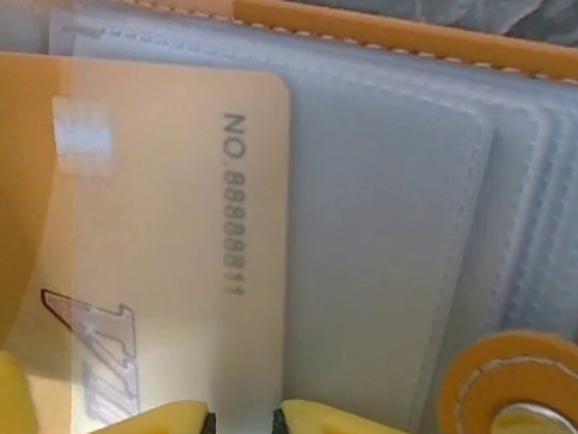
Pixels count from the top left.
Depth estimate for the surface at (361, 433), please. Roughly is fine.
8 cm.
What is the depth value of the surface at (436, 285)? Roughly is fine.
8 cm.
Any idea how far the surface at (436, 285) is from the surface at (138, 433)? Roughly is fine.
4 cm.
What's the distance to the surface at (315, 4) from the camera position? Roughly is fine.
8 cm.
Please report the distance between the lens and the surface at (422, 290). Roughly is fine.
8 cm.
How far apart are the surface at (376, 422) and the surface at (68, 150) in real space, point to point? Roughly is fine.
5 cm.
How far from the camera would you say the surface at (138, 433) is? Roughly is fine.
8 cm.
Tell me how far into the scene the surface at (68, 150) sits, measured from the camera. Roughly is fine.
9 cm.
